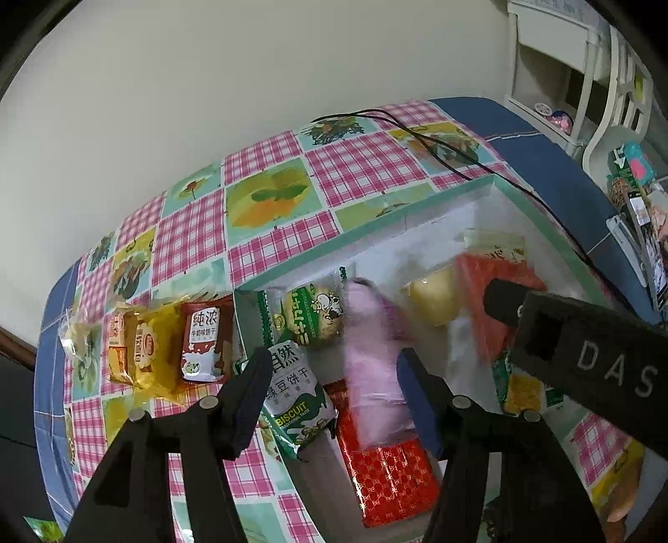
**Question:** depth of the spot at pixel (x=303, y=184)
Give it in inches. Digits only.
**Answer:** 11

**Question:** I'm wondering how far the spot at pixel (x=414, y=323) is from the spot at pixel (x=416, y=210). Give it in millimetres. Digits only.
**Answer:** 104

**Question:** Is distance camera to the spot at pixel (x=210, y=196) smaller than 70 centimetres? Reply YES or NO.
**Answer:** YES

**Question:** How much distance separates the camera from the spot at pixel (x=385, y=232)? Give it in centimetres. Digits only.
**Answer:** 23

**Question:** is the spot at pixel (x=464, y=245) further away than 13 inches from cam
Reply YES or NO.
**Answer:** NO

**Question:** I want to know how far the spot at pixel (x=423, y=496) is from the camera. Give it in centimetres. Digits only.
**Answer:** 12

